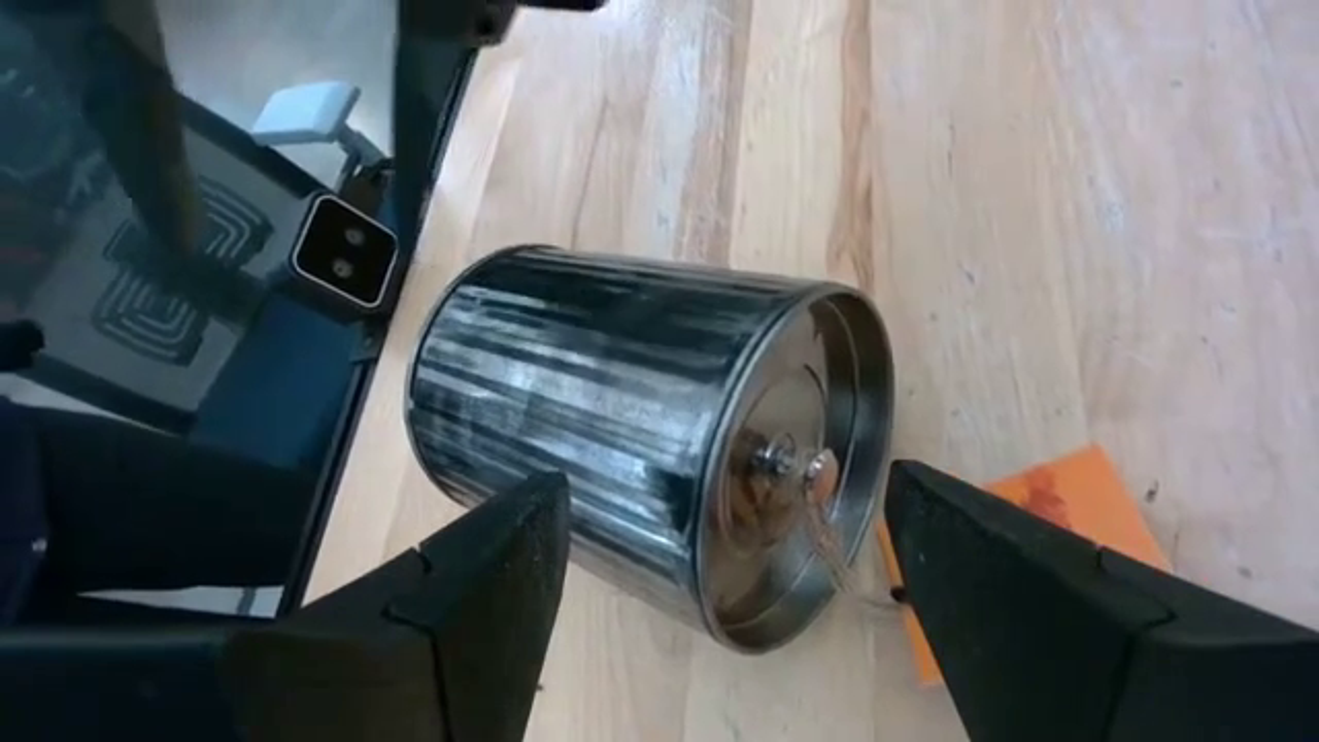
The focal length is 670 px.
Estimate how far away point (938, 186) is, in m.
0.192
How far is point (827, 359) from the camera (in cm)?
14.8
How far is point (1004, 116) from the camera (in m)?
0.189
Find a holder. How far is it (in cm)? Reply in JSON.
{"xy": [639, 464], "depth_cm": 11.5}
